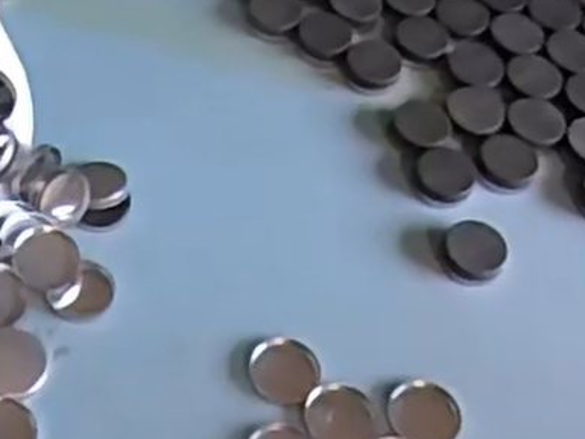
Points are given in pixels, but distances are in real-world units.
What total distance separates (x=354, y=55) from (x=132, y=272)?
0.652 ft

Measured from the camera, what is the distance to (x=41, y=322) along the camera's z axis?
49.8 cm

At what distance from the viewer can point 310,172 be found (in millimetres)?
587

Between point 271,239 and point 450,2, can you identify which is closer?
point 271,239

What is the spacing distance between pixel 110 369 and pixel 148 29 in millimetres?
229

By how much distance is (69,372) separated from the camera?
0.49 meters

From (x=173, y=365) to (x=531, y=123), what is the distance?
0.26 meters

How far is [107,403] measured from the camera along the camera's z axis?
0.48m

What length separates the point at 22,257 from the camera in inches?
19.54

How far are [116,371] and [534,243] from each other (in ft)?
0.78

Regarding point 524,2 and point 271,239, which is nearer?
point 271,239

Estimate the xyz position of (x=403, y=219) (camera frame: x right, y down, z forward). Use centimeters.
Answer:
(6.0, 0.0, 57.4)

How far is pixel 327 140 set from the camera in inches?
23.50

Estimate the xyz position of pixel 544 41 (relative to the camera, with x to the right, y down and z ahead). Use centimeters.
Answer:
(15.4, -11.0, 64.6)

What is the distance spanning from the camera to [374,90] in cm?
61.4

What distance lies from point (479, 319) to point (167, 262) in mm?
163

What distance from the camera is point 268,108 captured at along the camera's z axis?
0.60 meters

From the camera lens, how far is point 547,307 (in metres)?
0.55

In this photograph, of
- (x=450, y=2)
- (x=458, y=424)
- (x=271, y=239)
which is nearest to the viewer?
(x=458, y=424)

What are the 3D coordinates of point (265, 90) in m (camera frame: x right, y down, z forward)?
(-0.017, -0.078, 0.611)

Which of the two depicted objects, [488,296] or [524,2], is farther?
[524,2]

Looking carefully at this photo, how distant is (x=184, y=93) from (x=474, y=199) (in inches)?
7.00

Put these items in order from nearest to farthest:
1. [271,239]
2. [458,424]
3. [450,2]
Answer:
[458,424]
[271,239]
[450,2]
